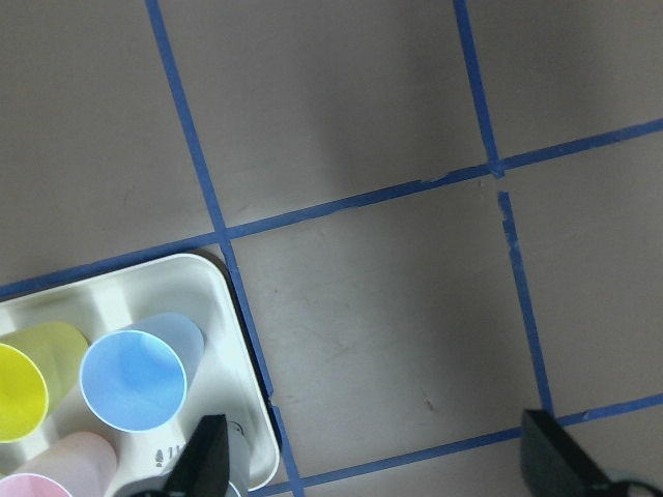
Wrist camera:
### Work out how far the spot at (548, 226) is from the camera's viewpoint. Report lengths in centimeters.
41.2

### If you stretched a string from the spot at (336, 177) straight to the spot at (548, 226), how long would it be, in centimeters?
18.7

### Length of the straight line joining the spot at (605, 94) and the spot at (283, 42), in centimeters?
26.8

### How far does the spot at (605, 94) lie from the point of view of this shot, in centimeters?
39.6

### How far is the spot at (283, 42) from where the picture was taken, in centimeters?
39.0

### The spot at (384, 339) — depth, in centimeters?
42.7

### I'm checking: the spot at (413, 410) further than 20 centimeters from the camera? True or false?
True.

### The spot at (336, 177) — depth, in centimeters?
40.6

